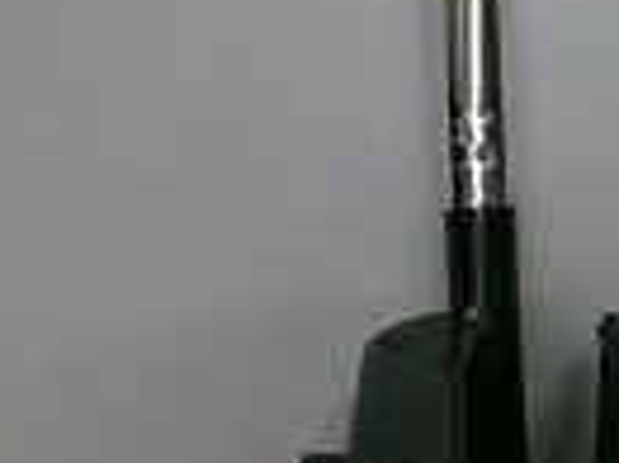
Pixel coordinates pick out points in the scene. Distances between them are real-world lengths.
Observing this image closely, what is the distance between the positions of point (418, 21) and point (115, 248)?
41mm

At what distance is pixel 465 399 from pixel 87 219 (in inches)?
1.85

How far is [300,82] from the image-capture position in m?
0.114

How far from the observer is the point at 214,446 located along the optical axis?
0.110 metres

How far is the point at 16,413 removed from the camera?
11.2 cm

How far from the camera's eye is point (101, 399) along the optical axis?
112 mm

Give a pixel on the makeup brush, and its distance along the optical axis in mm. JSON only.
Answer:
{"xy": [474, 82], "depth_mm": 109}

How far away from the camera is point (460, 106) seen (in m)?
0.110

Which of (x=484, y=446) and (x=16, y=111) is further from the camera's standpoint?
(x=16, y=111)

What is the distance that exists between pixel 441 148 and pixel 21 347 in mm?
50

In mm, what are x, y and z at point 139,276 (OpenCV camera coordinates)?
(-18, 5, 113)

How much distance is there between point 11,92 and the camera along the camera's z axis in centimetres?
11.7

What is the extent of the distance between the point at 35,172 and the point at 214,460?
3.7cm

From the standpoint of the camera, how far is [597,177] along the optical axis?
109 mm

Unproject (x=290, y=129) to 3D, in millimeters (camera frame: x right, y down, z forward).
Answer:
(-2, -11, 113)

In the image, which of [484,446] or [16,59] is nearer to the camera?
[484,446]

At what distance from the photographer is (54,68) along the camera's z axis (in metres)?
0.116
